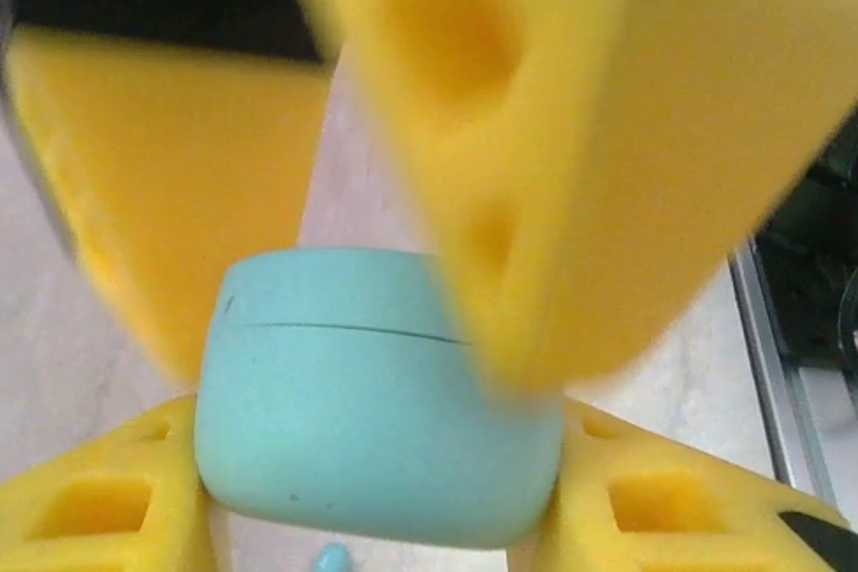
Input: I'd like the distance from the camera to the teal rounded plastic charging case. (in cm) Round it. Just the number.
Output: 6
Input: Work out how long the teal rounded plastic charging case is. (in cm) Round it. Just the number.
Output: 4
